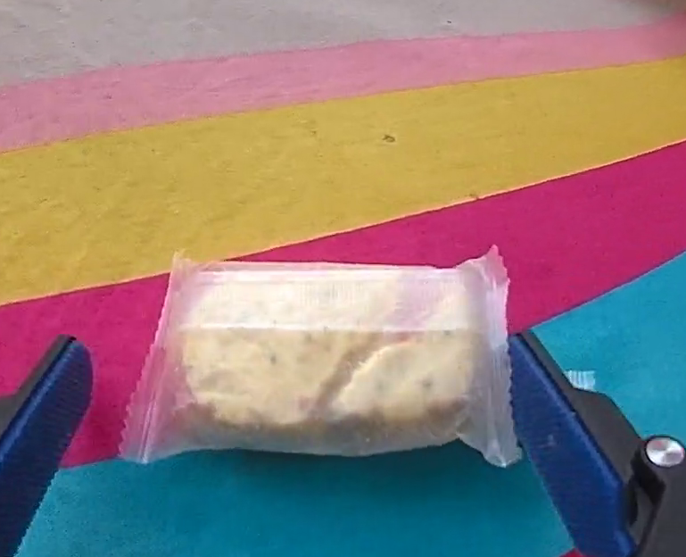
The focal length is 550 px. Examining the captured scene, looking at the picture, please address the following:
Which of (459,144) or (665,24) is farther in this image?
(665,24)

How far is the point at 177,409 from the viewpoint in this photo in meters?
0.111

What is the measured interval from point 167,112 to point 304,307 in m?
0.077

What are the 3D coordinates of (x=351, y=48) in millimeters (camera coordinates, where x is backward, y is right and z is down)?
(-180, 4, -79)

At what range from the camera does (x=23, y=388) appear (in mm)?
88

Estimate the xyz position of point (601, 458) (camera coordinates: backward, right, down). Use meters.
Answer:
(-0.076, 0.040, 0.029)

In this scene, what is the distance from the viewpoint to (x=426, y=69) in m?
0.186

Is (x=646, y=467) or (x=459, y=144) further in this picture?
(x=459, y=144)

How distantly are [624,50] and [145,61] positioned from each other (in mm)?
218

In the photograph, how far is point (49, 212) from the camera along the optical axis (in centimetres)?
13.1

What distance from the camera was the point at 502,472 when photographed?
0.136 m

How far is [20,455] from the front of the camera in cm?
7.8

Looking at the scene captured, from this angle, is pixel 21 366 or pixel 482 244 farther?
pixel 482 244

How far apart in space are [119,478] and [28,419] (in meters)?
0.039

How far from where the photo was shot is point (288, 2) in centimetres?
17.8

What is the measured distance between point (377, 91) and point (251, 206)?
0.205ft

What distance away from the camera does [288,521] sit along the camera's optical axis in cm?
12.0

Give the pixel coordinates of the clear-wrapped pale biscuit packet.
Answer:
(321, 361)
